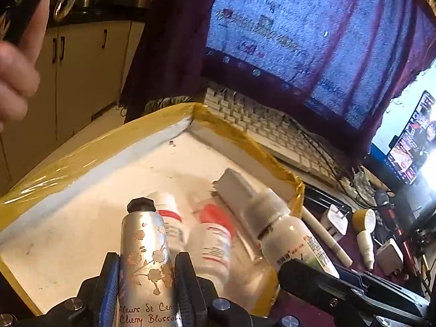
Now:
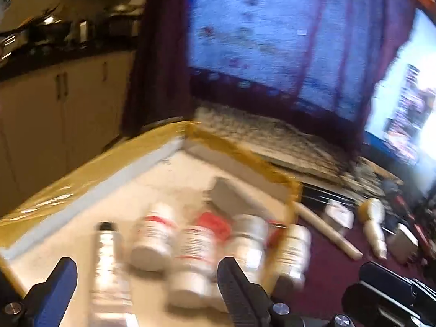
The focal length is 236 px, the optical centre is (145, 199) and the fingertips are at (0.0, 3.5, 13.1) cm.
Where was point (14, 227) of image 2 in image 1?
[7, 210]
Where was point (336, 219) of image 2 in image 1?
[333, 224]
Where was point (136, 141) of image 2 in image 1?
[144, 119]
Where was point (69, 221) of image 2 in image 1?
[64, 205]
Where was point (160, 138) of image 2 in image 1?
[168, 118]
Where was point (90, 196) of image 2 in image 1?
[90, 177]
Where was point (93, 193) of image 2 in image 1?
[93, 174]
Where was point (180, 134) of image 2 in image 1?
[187, 116]
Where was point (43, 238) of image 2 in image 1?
[35, 223]
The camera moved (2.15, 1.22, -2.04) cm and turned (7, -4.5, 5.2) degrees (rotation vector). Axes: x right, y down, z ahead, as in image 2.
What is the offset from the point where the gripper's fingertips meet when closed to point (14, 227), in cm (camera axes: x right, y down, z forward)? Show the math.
Match in image 1: (7, 210)
Lens distortion: large, but it mostly cancels out here
Corrected for the turn = (7, 210) rotated by (-7, 4.5, -5.2) degrees = (32, 250)
Shift in y = 250 - 227 = 23 px
Pixels from centre = 250 - 199 = 51 px
Depth = (focal length * move down - pixels from centre * move ahead) / shift = (236 * 1.22 - 51 * (-2.04)) / 23 = (287.92 - (-104.04)) / 23 = 391.96 / 23 = 17.0 cm
Right of the camera ≈ -10.6 cm
Down from the camera ≈ 2.3 cm
Offset = (right, down, depth) - fingertips = (-10.6, 2.3, 17.0) - (0.0, 3.5, 13.1) = (-10.6, -1.2, 3.9) cm
Between the fingers? no
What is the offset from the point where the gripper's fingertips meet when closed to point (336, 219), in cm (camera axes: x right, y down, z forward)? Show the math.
Match in image 1: (333, 224)
Lens distortion: too large to triangulate
Estimated depth ≈ 22.8 cm
Right of the camera ≈ 24.6 cm
Down from the camera ≈ 2.5 cm
Offset = (right, down, depth) - fingertips = (24.6, 2.5, 22.8) - (0.0, 3.5, 13.1) = (24.6, -1.0, 9.7) cm
Between the fingers? no
